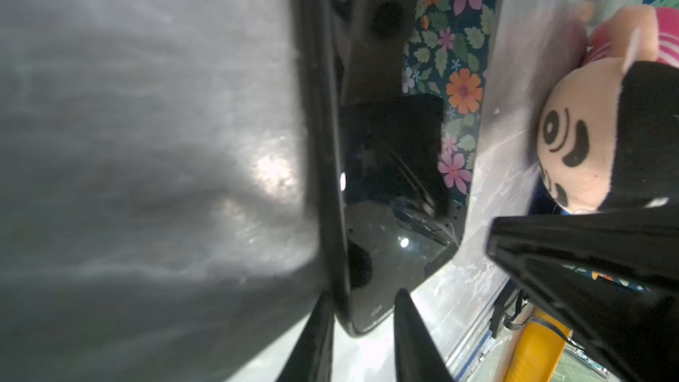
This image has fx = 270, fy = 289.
[request] Suppose a hand presses on the camera-view left side of the soft doll near (x=599, y=126) and shoves it sideways; will the soft doll near (x=599, y=126) go toward the gripper or away from the gripper?
[reply] Away from the gripper
[request] Would a gripper entering from the left border of the photo reach the soft doll near (x=599, y=126) sooner than one entering from the right border?
[reply] No
